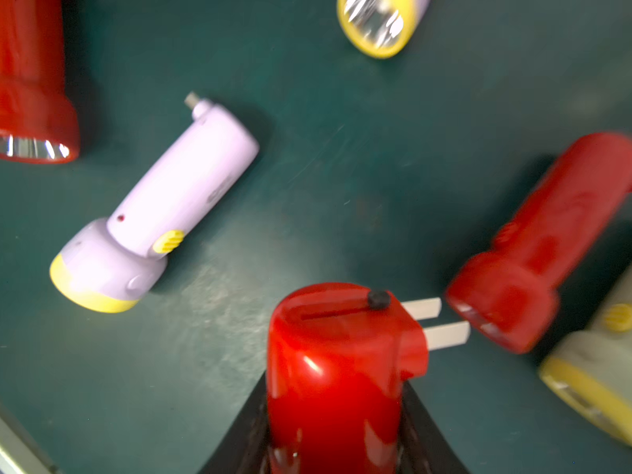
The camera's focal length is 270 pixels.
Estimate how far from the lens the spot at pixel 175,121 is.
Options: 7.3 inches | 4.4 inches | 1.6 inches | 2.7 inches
7.3 inches

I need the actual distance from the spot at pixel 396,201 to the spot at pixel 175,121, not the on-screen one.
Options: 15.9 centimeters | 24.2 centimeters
15.9 centimeters

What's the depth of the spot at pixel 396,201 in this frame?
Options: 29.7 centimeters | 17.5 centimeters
17.5 centimeters

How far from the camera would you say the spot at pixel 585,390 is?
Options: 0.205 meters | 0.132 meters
0.132 meters

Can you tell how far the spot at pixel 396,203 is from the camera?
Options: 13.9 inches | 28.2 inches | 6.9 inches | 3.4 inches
6.9 inches

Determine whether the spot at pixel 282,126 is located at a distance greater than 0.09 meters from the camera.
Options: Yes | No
Yes

